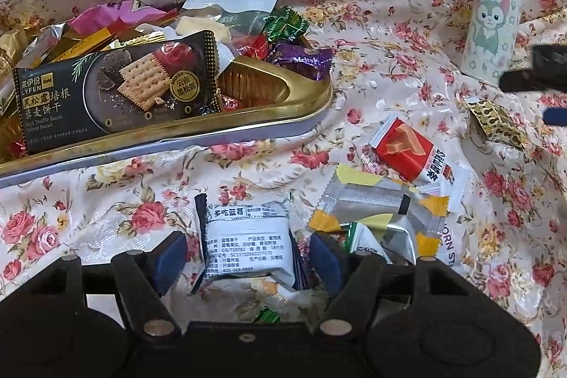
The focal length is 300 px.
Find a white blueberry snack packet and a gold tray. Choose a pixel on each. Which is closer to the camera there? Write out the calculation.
White blueberry snack packet: at (250, 241), depth ≈ 13.9 cm
Gold tray: at (286, 109), depth ≈ 17.8 cm
Depths: 13.9 < 17.8
Closer to the camera: white blueberry snack packet
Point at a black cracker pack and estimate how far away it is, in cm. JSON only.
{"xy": [117, 88], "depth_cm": 16.2}
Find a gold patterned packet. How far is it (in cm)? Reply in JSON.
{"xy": [495, 121], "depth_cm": 20.0}
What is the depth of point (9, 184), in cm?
16.1
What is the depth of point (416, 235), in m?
0.137
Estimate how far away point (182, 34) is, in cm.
18.7
